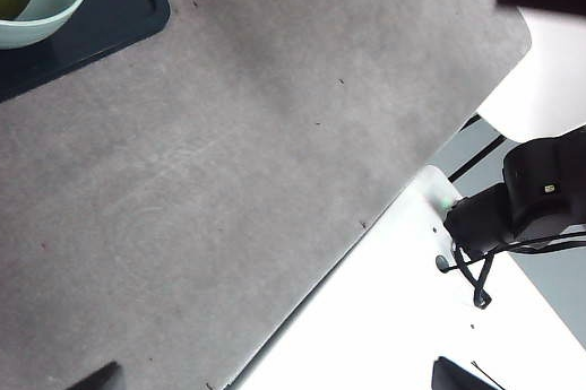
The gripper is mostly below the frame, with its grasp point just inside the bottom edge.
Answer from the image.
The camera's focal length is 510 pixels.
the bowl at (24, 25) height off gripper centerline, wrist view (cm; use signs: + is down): -9
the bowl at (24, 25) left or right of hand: left
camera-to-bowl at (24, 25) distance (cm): 30
